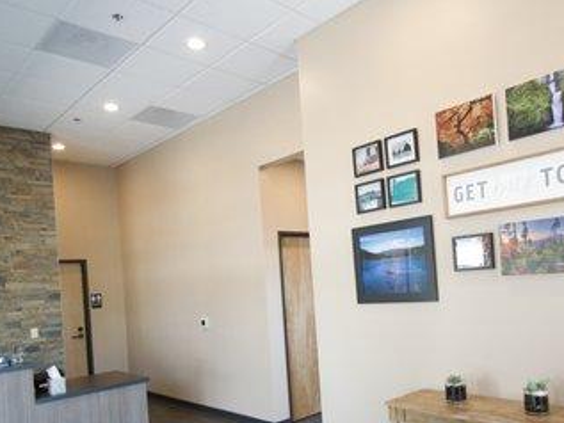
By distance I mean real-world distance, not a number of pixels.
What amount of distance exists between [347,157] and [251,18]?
50.1 inches

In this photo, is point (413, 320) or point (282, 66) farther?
point (282, 66)

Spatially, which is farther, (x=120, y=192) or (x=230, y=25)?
(x=120, y=192)

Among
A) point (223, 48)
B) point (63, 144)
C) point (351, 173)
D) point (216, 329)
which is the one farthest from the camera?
point (63, 144)

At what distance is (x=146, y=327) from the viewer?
23.4ft

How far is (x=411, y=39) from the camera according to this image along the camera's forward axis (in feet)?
10.8

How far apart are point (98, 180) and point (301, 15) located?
5.00 metres

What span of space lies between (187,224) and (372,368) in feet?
11.9

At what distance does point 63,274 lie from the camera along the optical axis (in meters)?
7.11

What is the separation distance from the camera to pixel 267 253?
16.8 feet

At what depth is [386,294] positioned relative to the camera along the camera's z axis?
3.29 metres

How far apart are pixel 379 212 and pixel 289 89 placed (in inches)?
79.7

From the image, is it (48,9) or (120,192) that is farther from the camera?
(120,192)

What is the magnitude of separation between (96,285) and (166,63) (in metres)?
4.06

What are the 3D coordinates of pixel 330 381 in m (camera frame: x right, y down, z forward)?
(0.41, 1.41, 3.75)

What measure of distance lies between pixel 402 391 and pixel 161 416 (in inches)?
154

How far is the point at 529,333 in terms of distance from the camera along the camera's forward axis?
2457 millimetres

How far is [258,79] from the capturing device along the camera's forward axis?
16.4ft

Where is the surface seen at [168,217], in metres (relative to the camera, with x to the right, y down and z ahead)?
(-1.47, 0.12, 6.71)

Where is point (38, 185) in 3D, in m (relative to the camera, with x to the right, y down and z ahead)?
(-2.87, -0.26, 6.33)

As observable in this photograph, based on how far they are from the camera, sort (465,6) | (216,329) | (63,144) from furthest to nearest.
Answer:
(63,144), (216,329), (465,6)

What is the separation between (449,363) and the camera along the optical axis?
2871mm

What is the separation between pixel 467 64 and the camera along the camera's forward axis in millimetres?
2919
